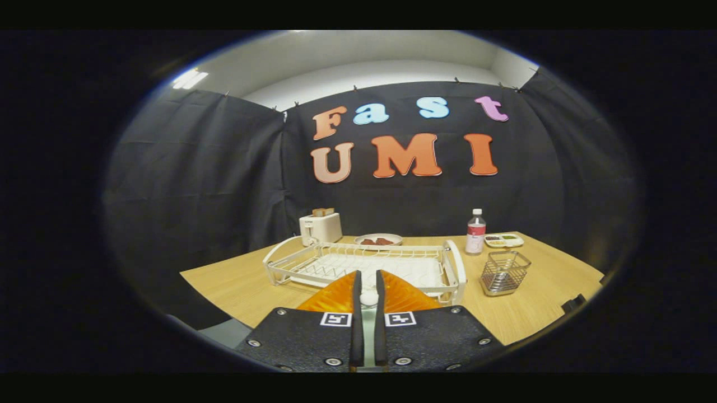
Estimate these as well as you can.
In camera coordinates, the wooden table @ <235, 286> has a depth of 14.9 in.
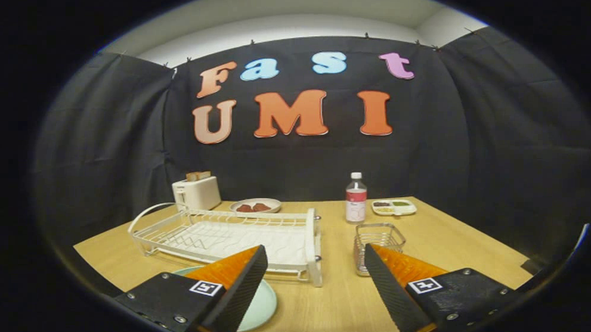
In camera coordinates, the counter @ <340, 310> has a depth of 7.8 in.
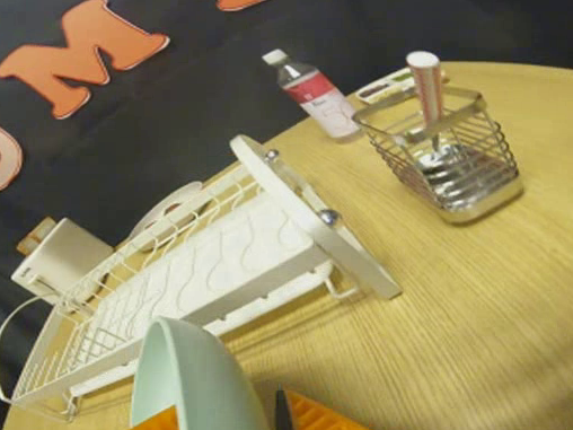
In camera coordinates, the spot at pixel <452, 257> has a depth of 8.3 in.
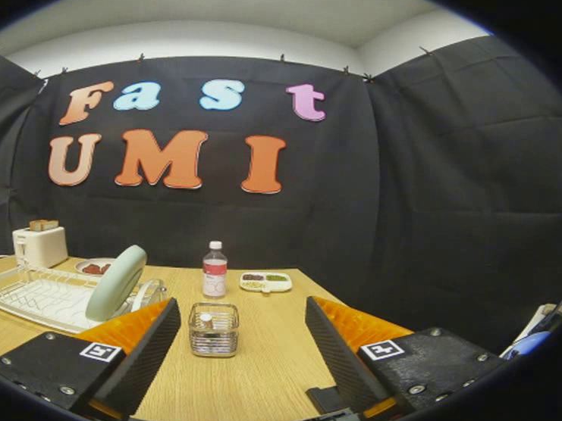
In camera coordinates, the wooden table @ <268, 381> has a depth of 11.0 in.
